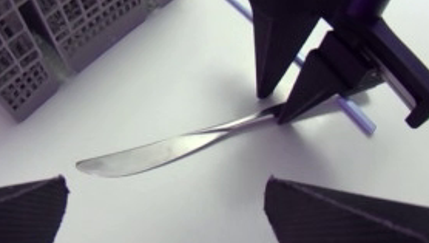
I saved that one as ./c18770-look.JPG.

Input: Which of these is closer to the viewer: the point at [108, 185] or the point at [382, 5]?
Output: The closer one is the point at [382, 5].
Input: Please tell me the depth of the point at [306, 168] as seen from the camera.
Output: 0.231 metres, roughly.
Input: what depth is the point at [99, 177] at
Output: It's about 0.227 metres away.
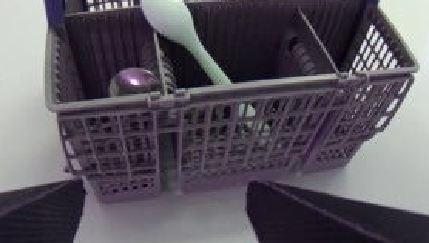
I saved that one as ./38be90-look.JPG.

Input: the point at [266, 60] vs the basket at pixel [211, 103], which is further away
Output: The point at [266, 60] is more distant.
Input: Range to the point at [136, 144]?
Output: Approximately 0.196 metres.
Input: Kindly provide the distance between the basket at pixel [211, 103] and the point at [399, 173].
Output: About 0.211 metres apart.
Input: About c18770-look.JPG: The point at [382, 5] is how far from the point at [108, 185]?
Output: That's roughly 0.198 metres.
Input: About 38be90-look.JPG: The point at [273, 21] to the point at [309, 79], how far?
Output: Somewhere around 0.072 metres.
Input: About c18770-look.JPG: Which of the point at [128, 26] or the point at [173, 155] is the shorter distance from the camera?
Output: The point at [173, 155] is closest.
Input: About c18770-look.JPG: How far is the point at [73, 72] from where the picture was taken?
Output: The depth is 0.260 metres.
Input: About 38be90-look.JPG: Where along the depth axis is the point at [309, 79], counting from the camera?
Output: Around 0.180 metres.
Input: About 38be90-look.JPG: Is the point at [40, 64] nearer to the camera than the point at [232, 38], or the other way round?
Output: The point at [232, 38], I think.
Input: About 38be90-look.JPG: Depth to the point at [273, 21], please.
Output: Roughly 0.233 metres.
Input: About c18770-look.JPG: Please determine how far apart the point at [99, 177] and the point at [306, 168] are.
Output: Roughly 0.140 metres.
